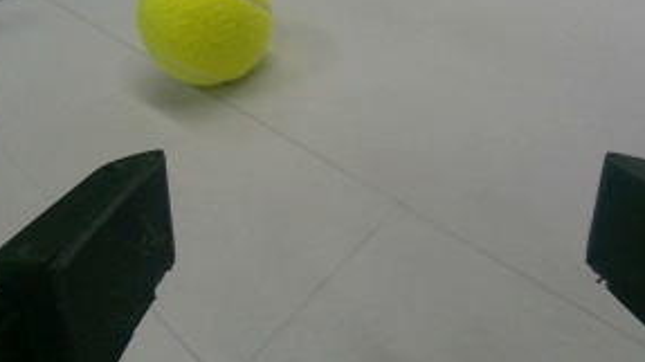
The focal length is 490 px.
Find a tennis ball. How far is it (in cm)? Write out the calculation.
Location: (203, 12)
Opposite edges: (138, 16), (270, 16)
Size in pixels = 270 - 138 = 132 px
Real size ≈ 6.3 cm
Depth = focal length × real size / size in pixels = 490 × 6.3 / 132 = 23.4 cm
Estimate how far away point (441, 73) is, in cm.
25.4
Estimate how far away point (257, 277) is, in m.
0.18
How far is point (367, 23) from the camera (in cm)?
29.4
